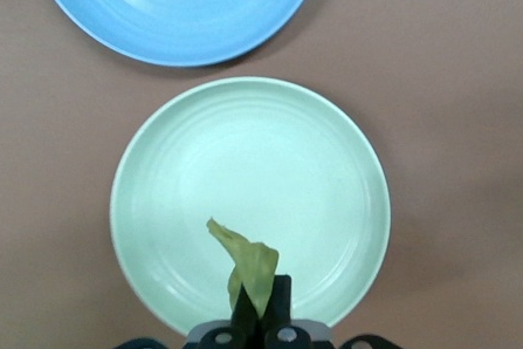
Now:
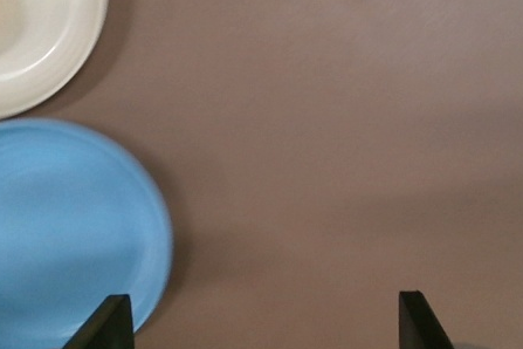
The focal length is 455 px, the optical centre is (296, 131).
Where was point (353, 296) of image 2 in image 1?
out of view
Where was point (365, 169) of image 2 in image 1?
out of view
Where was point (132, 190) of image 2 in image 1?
out of view
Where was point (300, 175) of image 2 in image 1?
out of view
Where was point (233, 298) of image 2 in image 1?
out of view
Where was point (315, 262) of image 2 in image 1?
out of view
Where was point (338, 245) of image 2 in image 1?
out of view
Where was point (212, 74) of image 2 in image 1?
out of view
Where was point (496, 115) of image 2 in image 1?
out of view
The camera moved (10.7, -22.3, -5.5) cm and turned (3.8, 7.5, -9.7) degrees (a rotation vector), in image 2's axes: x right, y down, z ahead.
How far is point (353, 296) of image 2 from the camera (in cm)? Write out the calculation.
Match in image 1: out of view, so can't triangulate
Depth by eye ≈ 40.3 cm
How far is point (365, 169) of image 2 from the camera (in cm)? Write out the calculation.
Match in image 1: out of view, so can't triangulate
Depth by eye ≈ 39.2 cm
